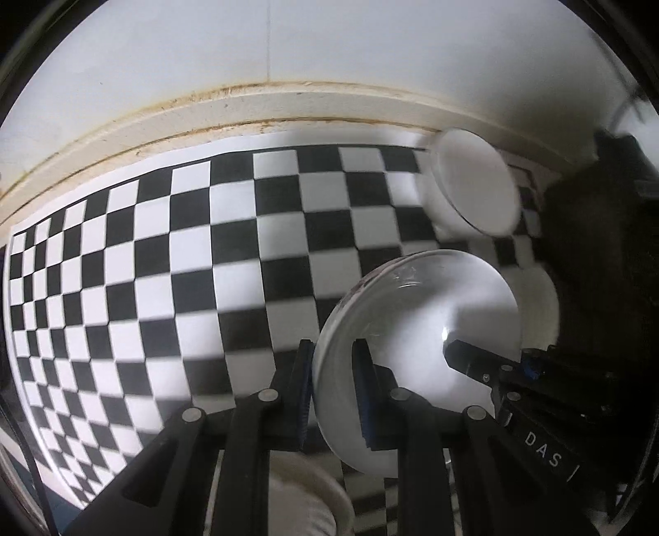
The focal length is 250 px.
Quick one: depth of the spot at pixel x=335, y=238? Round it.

Maybe 22 centimeters.

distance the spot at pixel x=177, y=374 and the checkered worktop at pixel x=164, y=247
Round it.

~11 centimeters

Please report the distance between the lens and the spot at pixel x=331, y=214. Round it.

It's about 22 centimeters away.

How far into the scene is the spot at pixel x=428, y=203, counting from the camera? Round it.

Depth: 23 centimeters.

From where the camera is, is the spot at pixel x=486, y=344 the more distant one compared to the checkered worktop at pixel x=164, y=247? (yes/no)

no

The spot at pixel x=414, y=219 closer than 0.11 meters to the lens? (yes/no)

no

